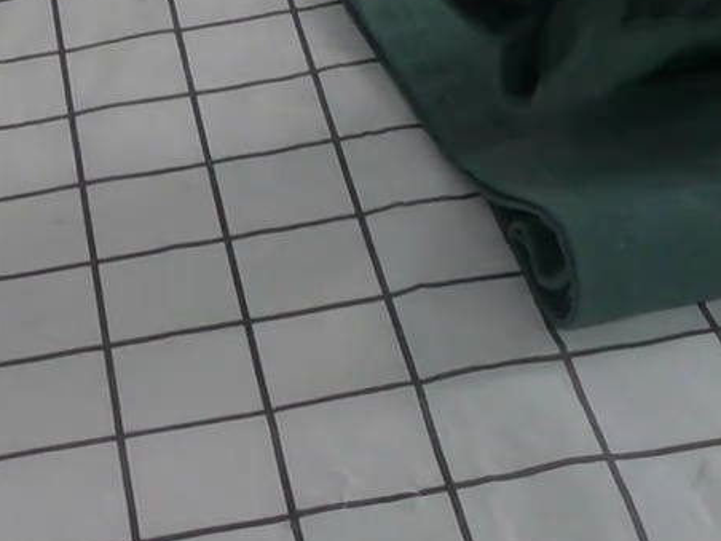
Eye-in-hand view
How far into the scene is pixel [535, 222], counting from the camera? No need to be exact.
Roughly 464 mm.

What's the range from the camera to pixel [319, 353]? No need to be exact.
It's roughly 470 mm from the lens.

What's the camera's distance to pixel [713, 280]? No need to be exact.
477 mm or so.

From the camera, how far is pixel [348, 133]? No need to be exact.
The depth is 541 mm.

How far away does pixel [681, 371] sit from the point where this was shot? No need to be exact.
Looks like 464 mm.

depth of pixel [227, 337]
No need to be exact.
The depth is 477 mm.

